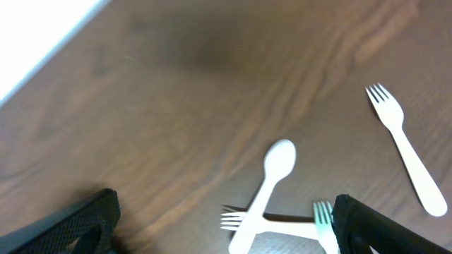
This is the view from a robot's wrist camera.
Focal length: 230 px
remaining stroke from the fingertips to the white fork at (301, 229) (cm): 13.3
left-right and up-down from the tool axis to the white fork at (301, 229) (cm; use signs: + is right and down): (9.6, 16.4)
